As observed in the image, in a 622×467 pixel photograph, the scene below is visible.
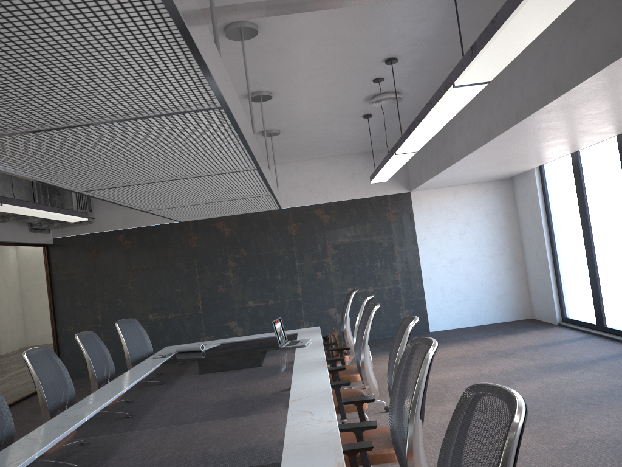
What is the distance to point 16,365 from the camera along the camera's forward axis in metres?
8.23

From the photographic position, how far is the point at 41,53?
1617mm

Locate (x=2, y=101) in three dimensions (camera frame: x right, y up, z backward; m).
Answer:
(-1.13, 0.48, -1.97)

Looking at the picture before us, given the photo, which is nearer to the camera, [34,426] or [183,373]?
[183,373]

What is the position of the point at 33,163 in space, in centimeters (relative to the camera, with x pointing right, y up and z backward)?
(-153, 39, -296)

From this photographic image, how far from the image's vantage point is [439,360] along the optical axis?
23.8ft

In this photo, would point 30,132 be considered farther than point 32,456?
No

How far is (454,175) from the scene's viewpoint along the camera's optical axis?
8.10 m

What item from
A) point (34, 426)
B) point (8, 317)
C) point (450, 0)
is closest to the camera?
point (450, 0)

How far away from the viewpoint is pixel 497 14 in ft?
7.59

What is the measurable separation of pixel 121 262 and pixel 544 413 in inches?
293

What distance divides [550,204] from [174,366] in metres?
6.44

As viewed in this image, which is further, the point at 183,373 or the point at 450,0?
the point at 183,373

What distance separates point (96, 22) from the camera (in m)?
1.47

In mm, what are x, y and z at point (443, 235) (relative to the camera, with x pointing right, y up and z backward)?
(2384, -38, -9720)

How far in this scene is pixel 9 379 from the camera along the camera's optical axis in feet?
26.2

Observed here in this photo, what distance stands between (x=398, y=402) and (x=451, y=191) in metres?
7.74

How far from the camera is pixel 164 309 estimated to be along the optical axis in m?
9.63

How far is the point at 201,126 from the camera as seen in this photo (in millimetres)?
2657

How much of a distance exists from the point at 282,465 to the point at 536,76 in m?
3.59

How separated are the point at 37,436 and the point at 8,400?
18.3 feet

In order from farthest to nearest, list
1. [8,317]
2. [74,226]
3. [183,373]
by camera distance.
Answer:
[74,226] → [8,317] → [183,373]

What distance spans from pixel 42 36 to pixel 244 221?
822cm
